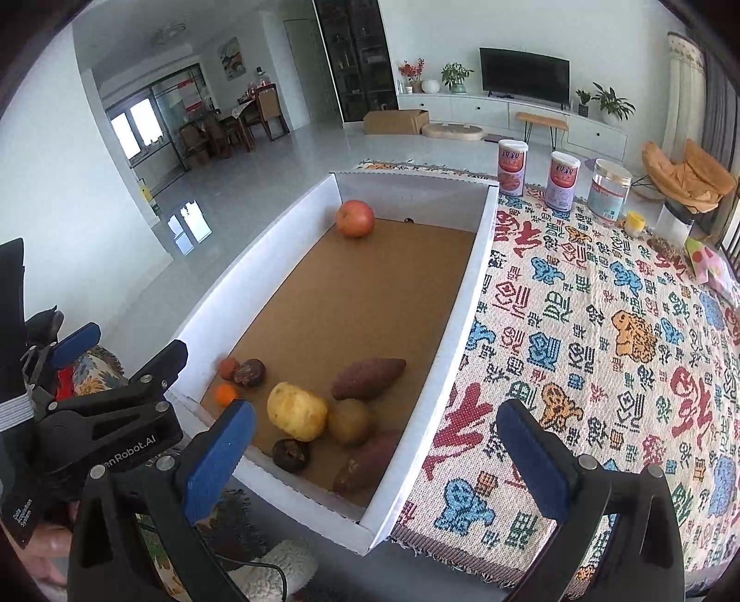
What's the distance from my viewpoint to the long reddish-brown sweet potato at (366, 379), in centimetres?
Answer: Depth: 29.7 cm.
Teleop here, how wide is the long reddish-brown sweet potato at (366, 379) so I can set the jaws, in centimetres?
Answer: Close to 6.4 cm.
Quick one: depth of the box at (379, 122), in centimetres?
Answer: Depth: 247.4 cm.
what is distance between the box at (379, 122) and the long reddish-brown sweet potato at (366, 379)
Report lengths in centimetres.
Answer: About 303.4 cm.
